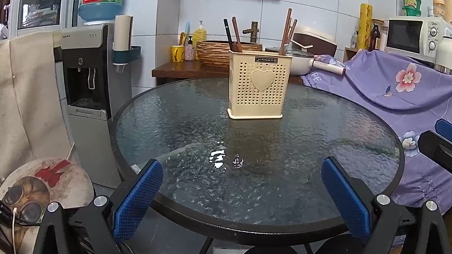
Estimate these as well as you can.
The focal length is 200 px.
Given a maximum jaw aperture of 200 millimeters, is the cream perforated utensil holder near [258, 84] narrow enough to be grasped between the jaws? (yes/no)
Answer: Yes
If a person carried the white pot near [303, 66] to the cream perforated utensil holder near [258, 84], would they be moving it farther from the camera or closer to the camera?
Answer: Closer
To be horizontally centred in the wrist-camera photo, does the white pot near [303, 66] need to move right or left?
Answer: Left
